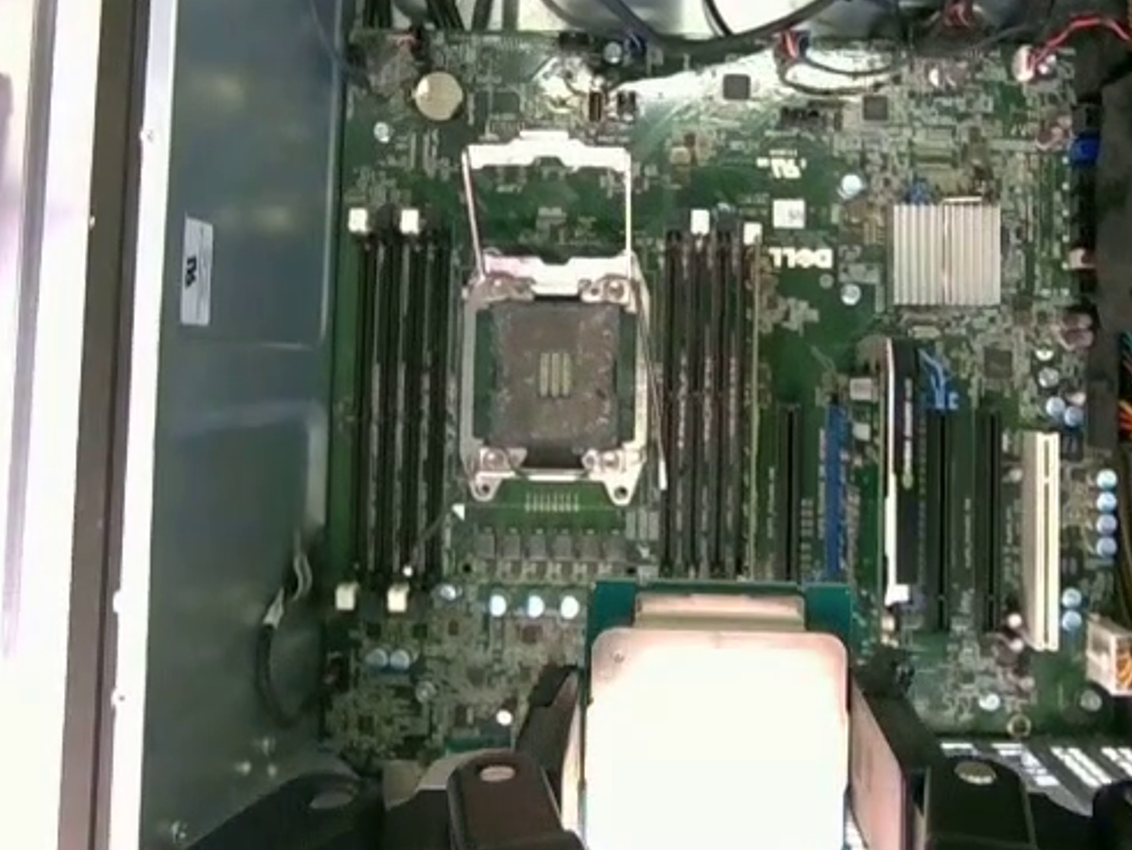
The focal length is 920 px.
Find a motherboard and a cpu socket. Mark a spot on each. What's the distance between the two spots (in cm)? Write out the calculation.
Motherboard: at (731, 322), depth: about 37.3 cm
Cpu socket: at (557, 391), depth: about 37.2 cm
Gap across the image: about 7.6 cm
Depth gap = 37.3 - 37.2 = 0.1 cm
Straight-line distance = sqrt(gap across the image^2 + depth gap^2) = sqrt(7.6^2 + 0.1^2) = 7.6 cm
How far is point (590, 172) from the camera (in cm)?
38.0
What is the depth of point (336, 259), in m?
0.37
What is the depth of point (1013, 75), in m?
0.38
